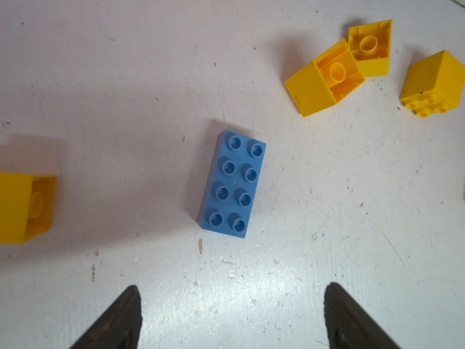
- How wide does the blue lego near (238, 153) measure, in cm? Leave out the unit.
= 3.3
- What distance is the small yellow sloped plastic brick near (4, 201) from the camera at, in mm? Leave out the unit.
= 115
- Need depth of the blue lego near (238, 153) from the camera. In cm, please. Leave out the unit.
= 16.4
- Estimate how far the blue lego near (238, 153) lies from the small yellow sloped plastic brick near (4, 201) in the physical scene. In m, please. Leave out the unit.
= 0.126
